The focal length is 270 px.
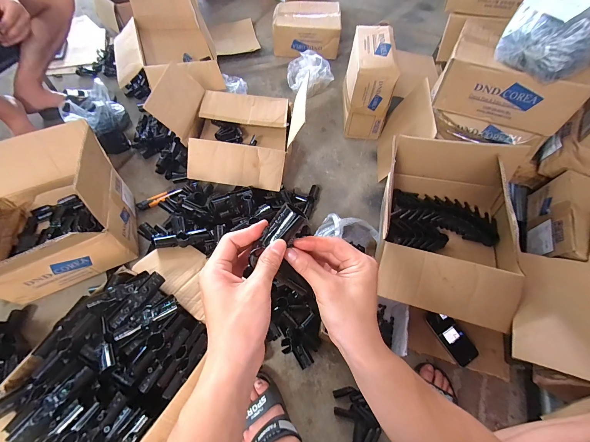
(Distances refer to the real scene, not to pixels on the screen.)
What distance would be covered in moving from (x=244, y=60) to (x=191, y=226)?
105.7 centimetres

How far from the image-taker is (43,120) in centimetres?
108.9

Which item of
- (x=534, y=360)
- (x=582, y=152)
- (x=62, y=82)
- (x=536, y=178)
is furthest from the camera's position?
(x=62, y=82)

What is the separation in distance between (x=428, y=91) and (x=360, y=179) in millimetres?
366

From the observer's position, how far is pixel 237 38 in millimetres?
1422

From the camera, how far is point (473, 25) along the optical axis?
839 mm

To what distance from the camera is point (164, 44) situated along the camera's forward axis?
3.863 ft

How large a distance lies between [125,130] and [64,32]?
0.388 m

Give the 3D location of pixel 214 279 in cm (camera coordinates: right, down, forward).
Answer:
(-7.6, 5.6, 25.2)

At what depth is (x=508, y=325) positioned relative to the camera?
0.585m

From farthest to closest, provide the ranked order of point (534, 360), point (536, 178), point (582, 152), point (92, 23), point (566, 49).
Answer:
1. point (92, 23)
2. point (536, 178)
3. point (582, 152)
4. point (566, 49)
5. point (534, 360)

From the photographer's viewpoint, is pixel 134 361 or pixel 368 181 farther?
pixel 368 181

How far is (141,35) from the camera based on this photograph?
117.2cm

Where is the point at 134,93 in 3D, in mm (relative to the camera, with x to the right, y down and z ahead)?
(-711, -568, 1189)

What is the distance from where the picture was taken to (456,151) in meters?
0.745

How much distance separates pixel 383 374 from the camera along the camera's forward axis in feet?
0.866

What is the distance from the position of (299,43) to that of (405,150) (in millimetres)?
967

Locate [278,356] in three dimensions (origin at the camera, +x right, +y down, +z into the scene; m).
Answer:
(-0.044, 0.350, 0.692)

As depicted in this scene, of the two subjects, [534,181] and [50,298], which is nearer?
[50,298]

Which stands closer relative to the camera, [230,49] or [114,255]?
[114,255]

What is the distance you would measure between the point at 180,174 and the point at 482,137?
3.235 feet

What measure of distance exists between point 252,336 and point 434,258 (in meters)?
0.555

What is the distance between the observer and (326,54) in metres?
1.399
